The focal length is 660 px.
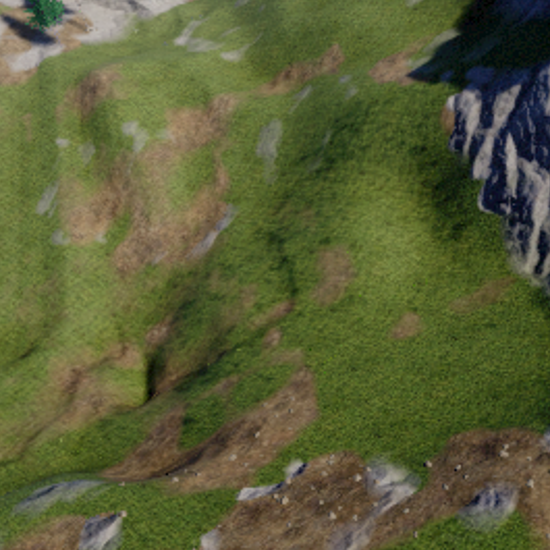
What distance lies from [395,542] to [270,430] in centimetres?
942

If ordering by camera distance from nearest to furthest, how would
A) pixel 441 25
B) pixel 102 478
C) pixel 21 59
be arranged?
pixel 102 478
pixel 441 25
pixel 21 59

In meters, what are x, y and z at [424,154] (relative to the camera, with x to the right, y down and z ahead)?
(8.98, -7.59, 41.14)

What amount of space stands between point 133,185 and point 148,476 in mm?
25961

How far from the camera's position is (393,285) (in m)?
36.4

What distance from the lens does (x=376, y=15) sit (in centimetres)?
5324

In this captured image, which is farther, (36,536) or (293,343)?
(293,343)

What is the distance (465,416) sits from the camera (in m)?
27.3

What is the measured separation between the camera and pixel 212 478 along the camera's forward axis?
27.8 metres

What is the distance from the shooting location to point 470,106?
130 feet

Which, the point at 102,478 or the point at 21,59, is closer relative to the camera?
the point at 102,478

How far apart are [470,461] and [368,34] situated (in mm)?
37916

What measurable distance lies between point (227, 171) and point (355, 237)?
15.0m

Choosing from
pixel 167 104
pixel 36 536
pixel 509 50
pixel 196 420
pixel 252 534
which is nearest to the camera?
pixel 252 534

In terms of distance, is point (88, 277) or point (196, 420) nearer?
point (196, 420)

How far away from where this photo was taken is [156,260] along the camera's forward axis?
47.3m

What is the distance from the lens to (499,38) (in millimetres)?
41100

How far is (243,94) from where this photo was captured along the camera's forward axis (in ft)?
180

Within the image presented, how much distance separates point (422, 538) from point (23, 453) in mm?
23500

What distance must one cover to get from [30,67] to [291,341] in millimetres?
43519

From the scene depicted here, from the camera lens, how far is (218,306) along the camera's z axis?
4087 cm

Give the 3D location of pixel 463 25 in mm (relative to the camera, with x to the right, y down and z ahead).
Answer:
(13627, -18345, 47906)

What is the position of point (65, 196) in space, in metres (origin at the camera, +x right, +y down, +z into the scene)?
(-17.09, -6.50, 51.99)
